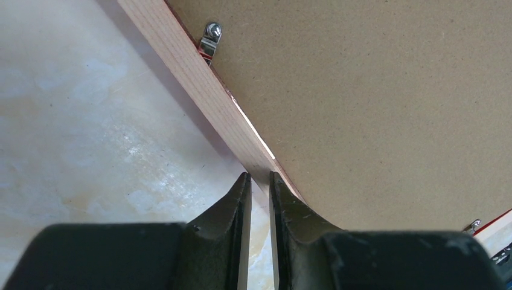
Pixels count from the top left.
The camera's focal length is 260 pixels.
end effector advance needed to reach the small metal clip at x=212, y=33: 0.041 metres
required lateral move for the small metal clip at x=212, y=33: Left
